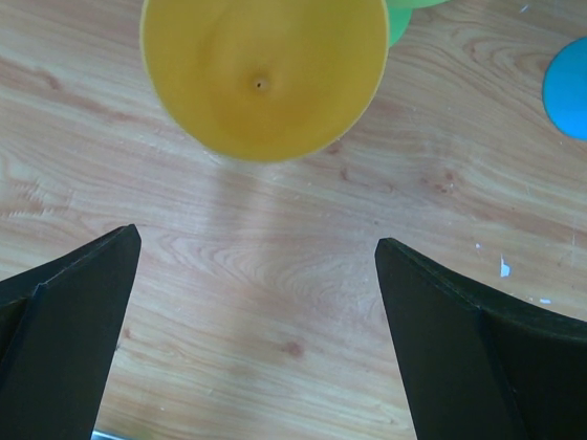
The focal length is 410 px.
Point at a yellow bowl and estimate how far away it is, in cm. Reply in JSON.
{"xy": [264, 30], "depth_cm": 21.2}
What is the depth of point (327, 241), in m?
0.311
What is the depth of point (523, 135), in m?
0.300
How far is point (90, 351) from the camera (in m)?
0.111
